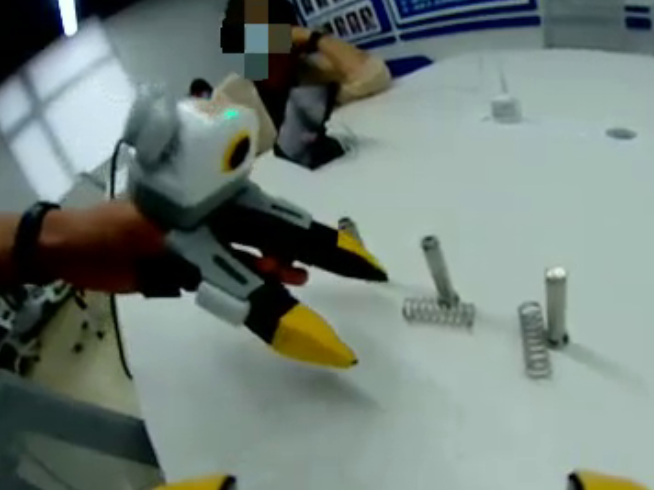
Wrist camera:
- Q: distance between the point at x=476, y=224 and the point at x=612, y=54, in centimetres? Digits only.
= 81.4
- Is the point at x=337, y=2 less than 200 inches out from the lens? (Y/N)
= Y
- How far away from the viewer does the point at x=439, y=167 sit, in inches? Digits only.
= 17.9
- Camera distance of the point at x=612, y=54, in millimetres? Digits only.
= 686
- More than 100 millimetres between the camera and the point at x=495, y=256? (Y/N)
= Y
